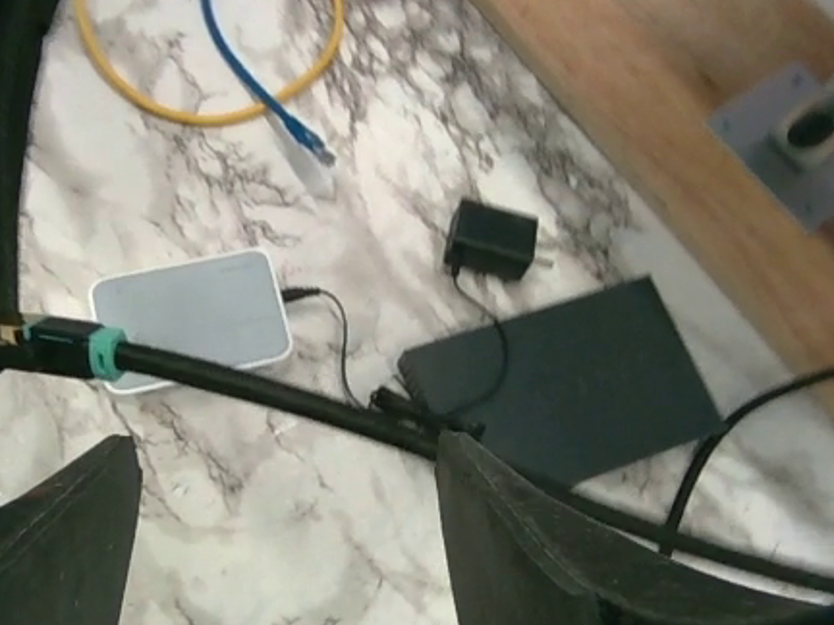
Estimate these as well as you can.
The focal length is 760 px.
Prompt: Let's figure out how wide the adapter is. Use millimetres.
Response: 51 mm.

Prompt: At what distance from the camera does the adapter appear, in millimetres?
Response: 442 mm.

